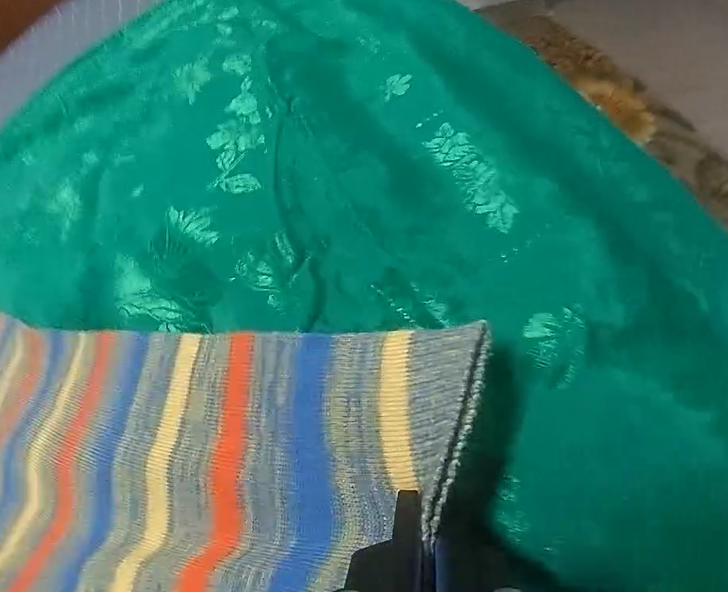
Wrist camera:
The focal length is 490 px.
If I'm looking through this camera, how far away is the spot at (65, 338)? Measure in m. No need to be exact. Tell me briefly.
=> The camera is 0.20 m from the spot at (65, 338).
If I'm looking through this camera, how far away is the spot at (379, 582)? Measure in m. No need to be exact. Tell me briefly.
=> The camera is 0.08 m from the spot at (379, 582).
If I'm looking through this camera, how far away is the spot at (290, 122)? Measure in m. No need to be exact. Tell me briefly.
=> The camera is 0.22 m from the spot at (290, 122).
